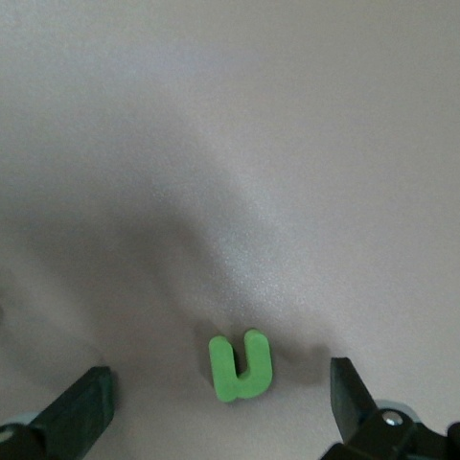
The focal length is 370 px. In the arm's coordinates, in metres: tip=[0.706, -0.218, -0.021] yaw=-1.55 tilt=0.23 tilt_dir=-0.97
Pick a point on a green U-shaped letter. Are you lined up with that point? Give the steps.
Green U-shaped letter: pixel (245, 385)
Spot straight below the gripper: (221, 366)
Gap right in the image ~ 0.006 m
Gap up in the image ~ 0.000 m
Image right, in the arm's axes = (cos(yaw), sin(yaw)) = (cos(-1.55), sin(-1.55)) = (0.021, -1.000)
Image up, in the arm's axes = (-sin(yaw), cos(yaw)) = (1.000, 0.021)
Move = gap right * image right + gap up * image up = 0.006 * (0.021, -1.000) + 0.000 * (1.000, 0.021) = (0.000, -0.006) m
New position = tip + move = (0.706, -0.218) + (0.000, -0.006) = (0.706, -0.224) m
Length of the move = sqrt(0.000**2 + (-0.006)**2) = 0.006 m
Lined up (within 0.02 m)? 0.006 < 0.02, so yes
